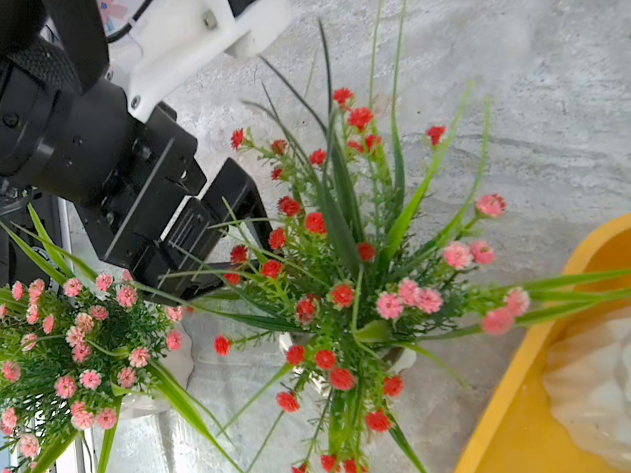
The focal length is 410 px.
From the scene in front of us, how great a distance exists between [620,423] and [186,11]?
27.9cm

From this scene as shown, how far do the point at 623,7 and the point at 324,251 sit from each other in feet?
1.082

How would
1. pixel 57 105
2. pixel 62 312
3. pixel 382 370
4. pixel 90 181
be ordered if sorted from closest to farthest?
pixel 57 105, pixel 90 181, pixel 62 312, pixel 382 370

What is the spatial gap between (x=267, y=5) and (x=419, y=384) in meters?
0.248

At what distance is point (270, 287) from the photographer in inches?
8.26

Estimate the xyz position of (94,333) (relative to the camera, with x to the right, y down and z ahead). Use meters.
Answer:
(-0.101, 0.042, 0.169)

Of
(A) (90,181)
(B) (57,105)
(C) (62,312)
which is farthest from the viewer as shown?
(C) (62,312)

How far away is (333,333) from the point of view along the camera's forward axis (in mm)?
204

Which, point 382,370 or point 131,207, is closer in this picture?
point 131,207

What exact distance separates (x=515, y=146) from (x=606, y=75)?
7.7cm

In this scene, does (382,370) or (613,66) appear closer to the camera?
(382,370)

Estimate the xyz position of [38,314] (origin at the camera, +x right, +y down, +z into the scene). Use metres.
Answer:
(-0.132, 0.035, 0.169)

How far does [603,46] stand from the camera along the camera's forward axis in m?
0.392

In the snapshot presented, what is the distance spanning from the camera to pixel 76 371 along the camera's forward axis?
0.571 feet

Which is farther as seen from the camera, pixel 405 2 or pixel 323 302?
pixel 405 2

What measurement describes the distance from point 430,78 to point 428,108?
0.085ft

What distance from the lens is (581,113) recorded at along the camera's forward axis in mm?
376

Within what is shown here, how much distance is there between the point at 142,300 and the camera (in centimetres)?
17.1

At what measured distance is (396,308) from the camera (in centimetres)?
19.8

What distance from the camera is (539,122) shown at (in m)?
0.375

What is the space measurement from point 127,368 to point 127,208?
72mm

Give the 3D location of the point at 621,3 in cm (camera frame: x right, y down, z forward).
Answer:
(21.4, -15.9, 40.2)

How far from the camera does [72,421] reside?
169 mm
